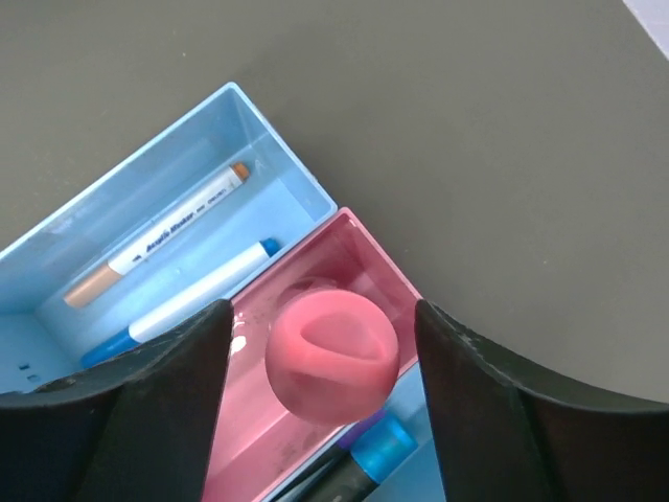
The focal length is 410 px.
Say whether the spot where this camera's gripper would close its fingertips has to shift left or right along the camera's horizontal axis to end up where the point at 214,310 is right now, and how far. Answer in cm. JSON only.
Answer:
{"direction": "left", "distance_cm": 3.4}

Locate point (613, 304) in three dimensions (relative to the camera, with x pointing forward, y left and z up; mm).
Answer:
(274, -188, -34)

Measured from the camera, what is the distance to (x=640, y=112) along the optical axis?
0.917 ft

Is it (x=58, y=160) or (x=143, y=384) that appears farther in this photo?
(x=58, y=160)

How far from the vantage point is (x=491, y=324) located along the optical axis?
0.863 feet

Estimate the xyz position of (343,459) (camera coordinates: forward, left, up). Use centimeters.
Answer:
(23.6, -0.5, -11.9)

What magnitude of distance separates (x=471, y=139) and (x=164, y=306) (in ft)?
0.70

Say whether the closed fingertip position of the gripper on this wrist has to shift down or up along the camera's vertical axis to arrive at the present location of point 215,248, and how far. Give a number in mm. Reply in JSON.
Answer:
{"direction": "up", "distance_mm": 24}

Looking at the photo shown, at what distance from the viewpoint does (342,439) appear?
0.759ft

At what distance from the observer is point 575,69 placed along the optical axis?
274 mm

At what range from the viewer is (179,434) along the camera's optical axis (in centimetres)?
9.5

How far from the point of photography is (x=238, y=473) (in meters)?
0.21

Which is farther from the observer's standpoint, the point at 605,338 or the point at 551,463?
the point at 605,338

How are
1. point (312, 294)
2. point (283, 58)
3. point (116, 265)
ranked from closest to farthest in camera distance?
point (312, 294), point (116, 265), point (283, 58)

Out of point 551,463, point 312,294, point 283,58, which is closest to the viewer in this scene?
point 551,463

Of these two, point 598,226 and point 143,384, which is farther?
point 598,226

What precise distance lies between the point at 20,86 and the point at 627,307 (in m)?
0.41

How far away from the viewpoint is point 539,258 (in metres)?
0.27

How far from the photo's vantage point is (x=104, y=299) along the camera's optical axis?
0.23 metres

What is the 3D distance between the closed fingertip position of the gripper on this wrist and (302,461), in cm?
7.5

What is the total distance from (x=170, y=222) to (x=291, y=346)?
0.14 metres

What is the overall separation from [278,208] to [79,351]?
138 millimetres

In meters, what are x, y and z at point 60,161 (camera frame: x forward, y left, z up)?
(0.234, 0.159, 0.054)

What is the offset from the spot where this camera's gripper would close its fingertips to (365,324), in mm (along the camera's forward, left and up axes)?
(-27, -13, -1)

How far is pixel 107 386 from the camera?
7.4 centimetres

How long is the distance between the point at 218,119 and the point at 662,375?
0.33 metres

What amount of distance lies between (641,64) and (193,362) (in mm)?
343
